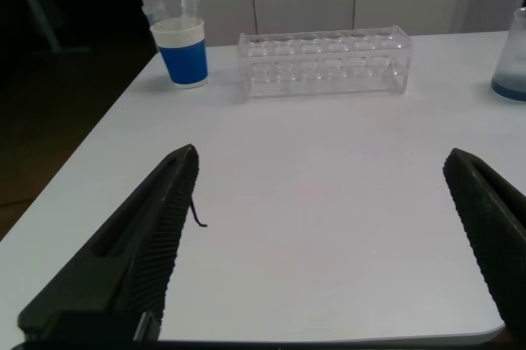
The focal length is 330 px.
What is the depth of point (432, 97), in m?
0.458
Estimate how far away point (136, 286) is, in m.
0.072
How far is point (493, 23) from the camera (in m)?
1.208
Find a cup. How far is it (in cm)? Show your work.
Pixel: (179, 39)
Opposite edges: (175, 17), (183, 87)
Size in pixels = sqrt((183 - 175)^2 + (87 - 17)^2) = 70 px
True size: about 10.3 cm
Depth = focal length * true size / size in pixels = 330 * 10.3 / 70 = 48.6 cm
